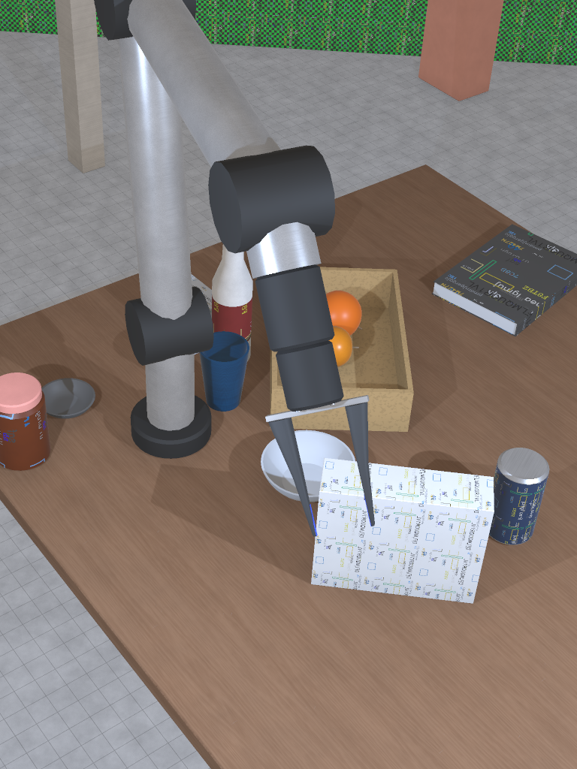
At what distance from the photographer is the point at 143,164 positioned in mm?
1442

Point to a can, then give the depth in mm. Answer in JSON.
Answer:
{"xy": [518, 494], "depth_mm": 1527}

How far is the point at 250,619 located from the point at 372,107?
3.309 m

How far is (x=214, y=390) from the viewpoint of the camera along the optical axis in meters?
1.735

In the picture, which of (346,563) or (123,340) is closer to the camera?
(346,563)

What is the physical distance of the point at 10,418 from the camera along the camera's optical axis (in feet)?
5.197

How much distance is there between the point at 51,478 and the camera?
164.6 cm

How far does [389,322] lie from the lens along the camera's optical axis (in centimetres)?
194.1

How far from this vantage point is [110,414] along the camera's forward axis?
175.0cm

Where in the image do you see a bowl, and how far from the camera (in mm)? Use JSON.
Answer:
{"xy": [67, 397], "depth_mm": 1766}

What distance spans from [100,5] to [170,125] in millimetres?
155

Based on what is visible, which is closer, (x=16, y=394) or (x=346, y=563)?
(x=346, y=563)

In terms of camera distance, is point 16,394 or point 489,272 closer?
point 16,394

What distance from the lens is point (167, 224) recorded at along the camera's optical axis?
148.4cm

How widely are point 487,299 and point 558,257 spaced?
0.622 feet

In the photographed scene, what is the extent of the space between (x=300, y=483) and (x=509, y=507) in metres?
0.474

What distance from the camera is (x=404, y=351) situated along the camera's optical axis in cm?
177.1

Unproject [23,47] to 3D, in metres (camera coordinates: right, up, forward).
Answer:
(-1.039, 1.322, 4.734)

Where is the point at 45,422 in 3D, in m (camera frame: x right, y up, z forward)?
(-0.329, -0.051, 1.631)
